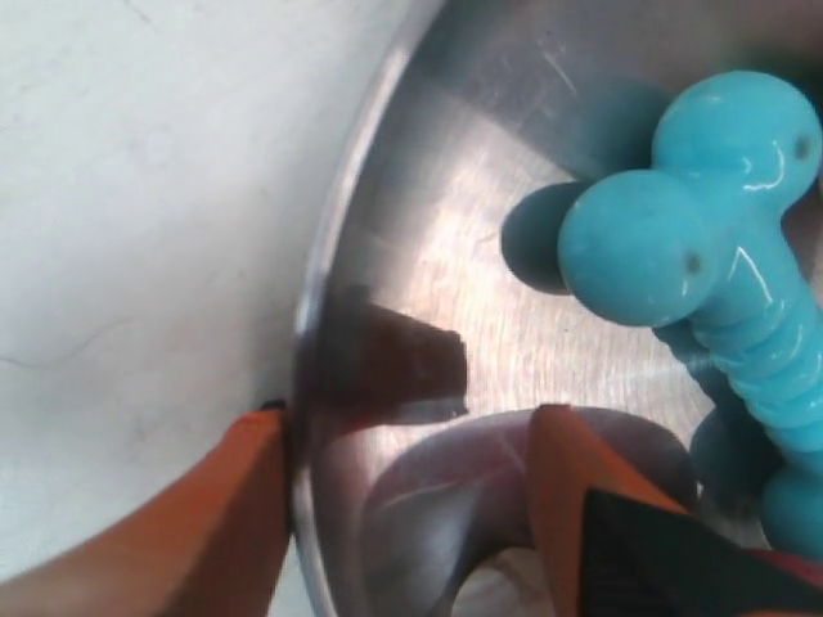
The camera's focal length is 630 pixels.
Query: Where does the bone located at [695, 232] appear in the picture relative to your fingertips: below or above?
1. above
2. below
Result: 1. above
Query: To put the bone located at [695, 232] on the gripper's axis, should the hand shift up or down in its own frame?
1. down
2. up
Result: 2. up
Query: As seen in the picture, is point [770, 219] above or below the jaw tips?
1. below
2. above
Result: 2. above
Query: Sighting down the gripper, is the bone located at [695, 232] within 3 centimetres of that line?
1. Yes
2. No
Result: 2. No
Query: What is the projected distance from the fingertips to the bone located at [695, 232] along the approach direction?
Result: 1.0 centimetres
